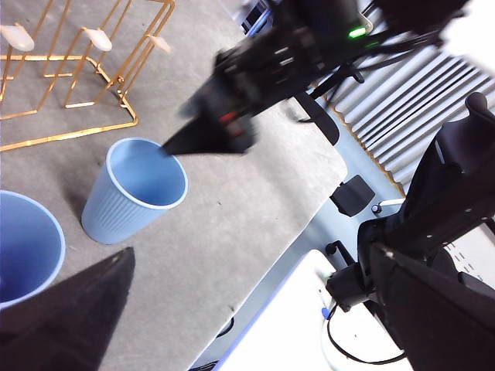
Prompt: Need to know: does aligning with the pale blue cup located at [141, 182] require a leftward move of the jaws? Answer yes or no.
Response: yes

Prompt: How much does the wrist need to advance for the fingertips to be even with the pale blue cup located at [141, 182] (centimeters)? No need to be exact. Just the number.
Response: 25

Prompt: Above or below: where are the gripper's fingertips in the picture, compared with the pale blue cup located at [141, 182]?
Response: below

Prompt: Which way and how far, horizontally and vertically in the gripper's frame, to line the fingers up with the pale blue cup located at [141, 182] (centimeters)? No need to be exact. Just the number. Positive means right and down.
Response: [-12, 6]

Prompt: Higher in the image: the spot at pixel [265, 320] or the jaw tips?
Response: the jaw tips

